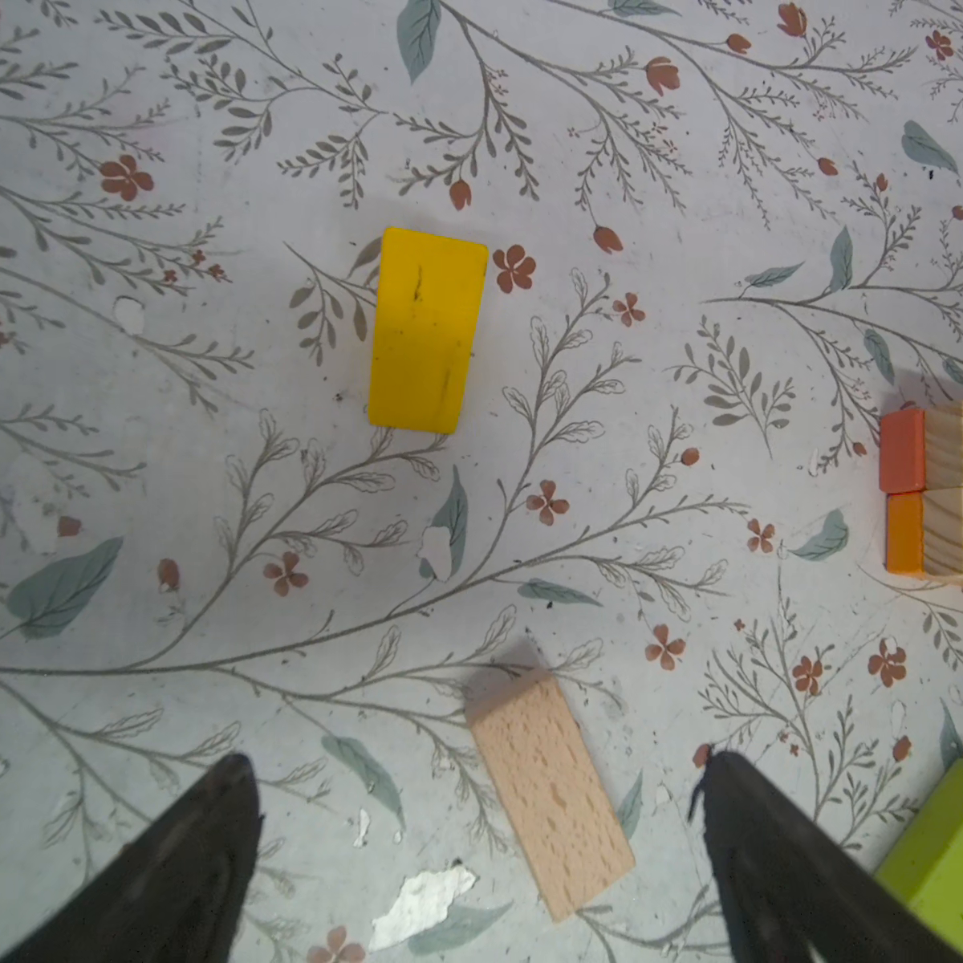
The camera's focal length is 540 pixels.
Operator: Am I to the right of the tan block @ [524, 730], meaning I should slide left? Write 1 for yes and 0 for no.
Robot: 0
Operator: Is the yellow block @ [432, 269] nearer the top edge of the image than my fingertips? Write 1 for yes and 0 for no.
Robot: 1.
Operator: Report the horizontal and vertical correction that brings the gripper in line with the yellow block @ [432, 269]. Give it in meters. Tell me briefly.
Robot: Jog 0.013 m to the left and 0.068 m up.
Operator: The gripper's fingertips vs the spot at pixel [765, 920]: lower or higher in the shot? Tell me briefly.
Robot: In the shot, the gripper's fingertips appear higher than the spot at pixel [765, 920].
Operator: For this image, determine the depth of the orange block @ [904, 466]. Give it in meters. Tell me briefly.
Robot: It's about 0.207 m away.
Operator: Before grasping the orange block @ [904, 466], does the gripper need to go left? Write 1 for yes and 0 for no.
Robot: 0
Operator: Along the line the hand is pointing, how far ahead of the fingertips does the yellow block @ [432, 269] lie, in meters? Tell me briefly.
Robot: Around 0.098 m forward.
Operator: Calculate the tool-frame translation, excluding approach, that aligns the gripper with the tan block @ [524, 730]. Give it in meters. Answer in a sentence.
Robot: It's 0.012 m to the right and 0.048 m down in the gripper's frame.
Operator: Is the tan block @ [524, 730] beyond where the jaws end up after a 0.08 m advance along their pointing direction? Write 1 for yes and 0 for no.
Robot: 0
